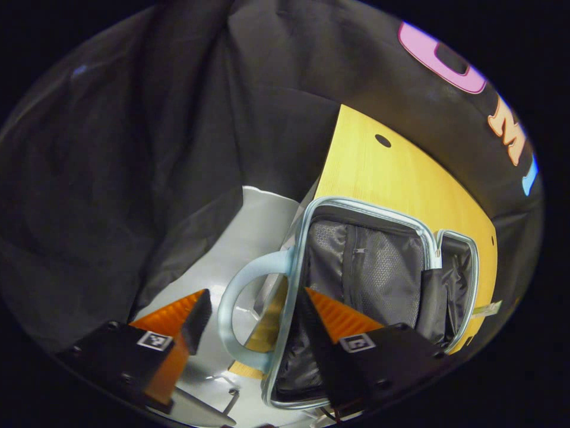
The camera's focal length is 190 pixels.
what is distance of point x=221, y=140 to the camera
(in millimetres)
~594 millimetres
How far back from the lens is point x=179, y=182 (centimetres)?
~52.2 centimetres
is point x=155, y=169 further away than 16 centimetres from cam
yes
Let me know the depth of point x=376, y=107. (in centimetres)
~46.7 centimetres
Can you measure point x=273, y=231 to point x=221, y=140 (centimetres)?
~59.2 centimetres
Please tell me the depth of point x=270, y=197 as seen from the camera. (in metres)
~1.076 metres
